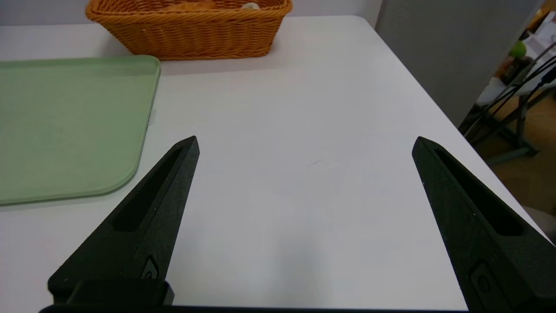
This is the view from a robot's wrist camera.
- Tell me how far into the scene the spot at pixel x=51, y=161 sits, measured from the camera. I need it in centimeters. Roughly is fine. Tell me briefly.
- The z-distance from the camera to the spot at pixel x=51, y=161 is 31 cm.
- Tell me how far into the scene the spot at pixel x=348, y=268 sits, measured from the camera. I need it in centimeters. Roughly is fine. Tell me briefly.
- The z-distance from the camera to the spot at pixel x=348, y=268 is 24 cm.
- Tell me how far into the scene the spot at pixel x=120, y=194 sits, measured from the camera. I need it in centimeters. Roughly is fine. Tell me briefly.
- The z-distance from the camera to the spot at pixel x=120, y=194 is 28 cm.
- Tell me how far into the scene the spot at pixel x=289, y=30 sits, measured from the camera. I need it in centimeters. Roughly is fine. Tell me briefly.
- The z-distance from the camera to the spot at pixel x=289, y=30 is 54 cm.
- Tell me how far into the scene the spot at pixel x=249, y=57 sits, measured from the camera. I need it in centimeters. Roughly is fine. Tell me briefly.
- The z-distance from the camera to the spot at pixel x=249, y=57 is 47 cm.
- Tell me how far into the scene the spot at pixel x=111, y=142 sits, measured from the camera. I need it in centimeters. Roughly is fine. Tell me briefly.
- The z-distance from the camera to the spot at pixel x=111, y=142 is 33 cm.
